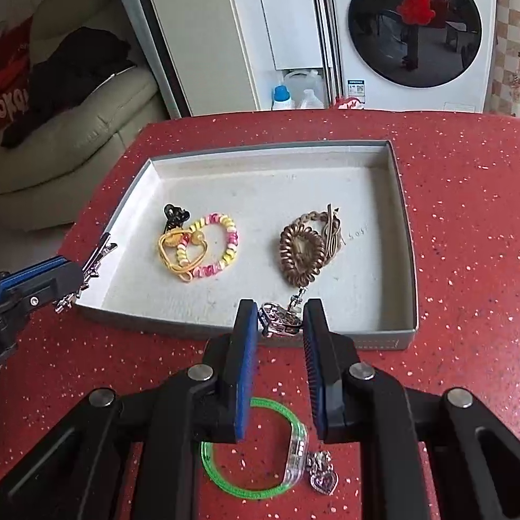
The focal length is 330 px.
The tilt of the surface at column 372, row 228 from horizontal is 1 degree.
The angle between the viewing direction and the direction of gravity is 38 degrees.
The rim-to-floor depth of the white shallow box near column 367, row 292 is 29 millimetres.
